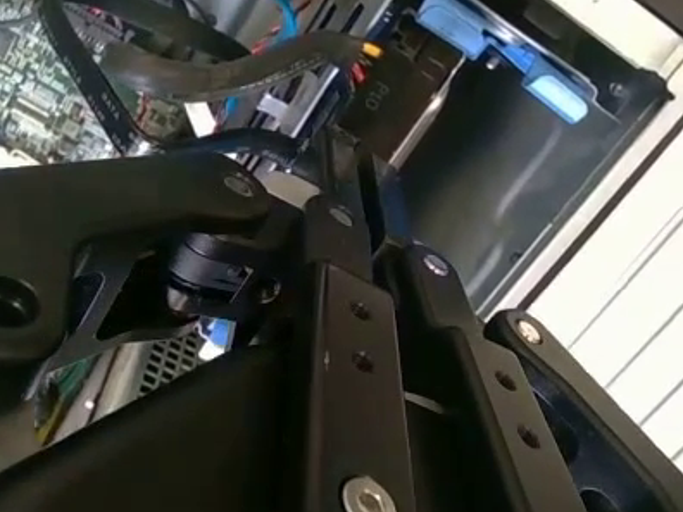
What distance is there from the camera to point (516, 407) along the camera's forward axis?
92mm

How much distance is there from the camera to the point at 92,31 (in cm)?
27.7

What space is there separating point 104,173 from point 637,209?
31.8 centimetres

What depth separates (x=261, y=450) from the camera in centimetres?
7.8

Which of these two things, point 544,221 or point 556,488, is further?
point 544,221

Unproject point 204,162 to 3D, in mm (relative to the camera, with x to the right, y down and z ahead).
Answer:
(-23, -16, 113)

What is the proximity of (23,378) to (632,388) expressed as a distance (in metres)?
0.40

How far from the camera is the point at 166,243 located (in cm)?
10.3

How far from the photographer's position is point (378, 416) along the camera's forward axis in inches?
3.16

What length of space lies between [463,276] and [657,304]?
22.0 cm

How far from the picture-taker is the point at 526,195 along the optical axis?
0.20 m

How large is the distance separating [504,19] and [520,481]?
4.61 inches

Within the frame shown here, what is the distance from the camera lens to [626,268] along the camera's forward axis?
14.63 inches

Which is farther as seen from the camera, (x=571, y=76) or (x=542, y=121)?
(x=542, y=121)

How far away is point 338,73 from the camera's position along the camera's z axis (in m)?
0.17

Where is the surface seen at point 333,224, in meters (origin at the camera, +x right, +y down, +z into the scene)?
(-0.001, -0.006, 0.122)

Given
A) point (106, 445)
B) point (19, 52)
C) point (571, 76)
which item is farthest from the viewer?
point (19, 52)

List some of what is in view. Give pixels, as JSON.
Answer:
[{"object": "black cable", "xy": [188, 71]}]
